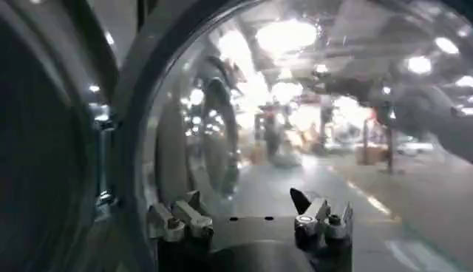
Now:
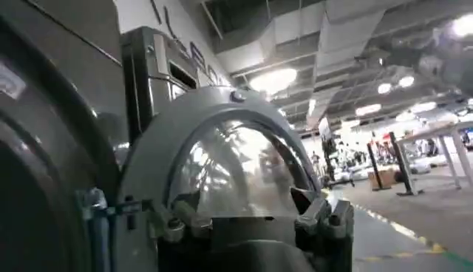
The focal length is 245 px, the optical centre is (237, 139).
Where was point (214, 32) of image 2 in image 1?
out of view
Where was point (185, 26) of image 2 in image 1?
out of view
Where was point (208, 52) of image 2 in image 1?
out of view
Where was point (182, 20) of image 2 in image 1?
out of view
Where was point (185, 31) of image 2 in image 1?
out of view
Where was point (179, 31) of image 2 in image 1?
out of view
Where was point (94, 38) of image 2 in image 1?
out of view
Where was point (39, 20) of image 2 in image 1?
out of view
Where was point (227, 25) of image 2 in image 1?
out of view
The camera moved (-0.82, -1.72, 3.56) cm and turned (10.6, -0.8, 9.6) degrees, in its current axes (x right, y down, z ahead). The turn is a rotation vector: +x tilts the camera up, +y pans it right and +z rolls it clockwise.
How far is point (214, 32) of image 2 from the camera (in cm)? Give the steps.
Match in image 1: out of view, so can't triangulate
Depth ≈ 552.7 cm
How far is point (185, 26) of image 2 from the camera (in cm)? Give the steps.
Match in image 1: out of view, so can't triangulate
Depth ≈ 373.6 cm
